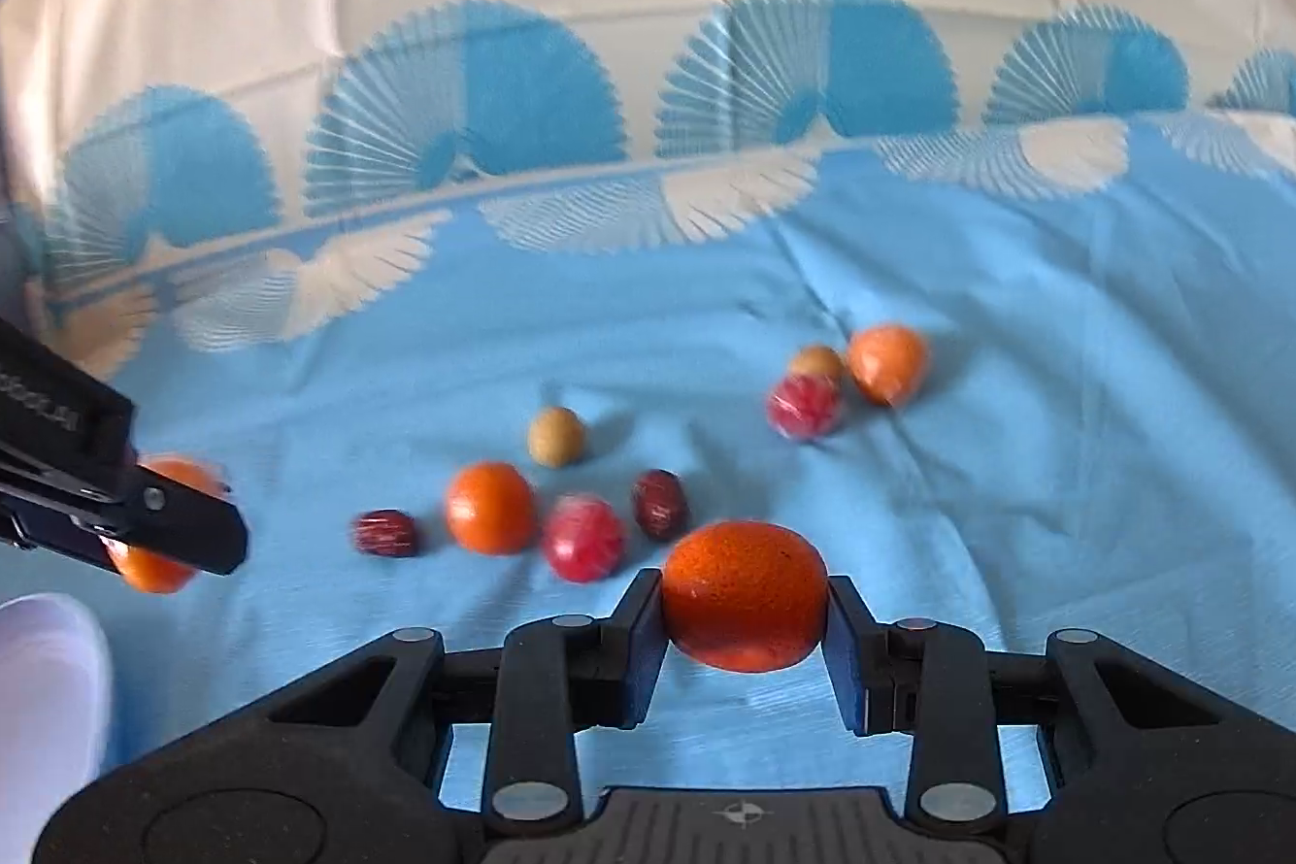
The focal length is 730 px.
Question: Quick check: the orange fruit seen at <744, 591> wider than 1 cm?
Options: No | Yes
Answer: Yes

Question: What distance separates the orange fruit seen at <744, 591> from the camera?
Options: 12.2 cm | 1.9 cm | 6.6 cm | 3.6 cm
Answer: 12.2 cm

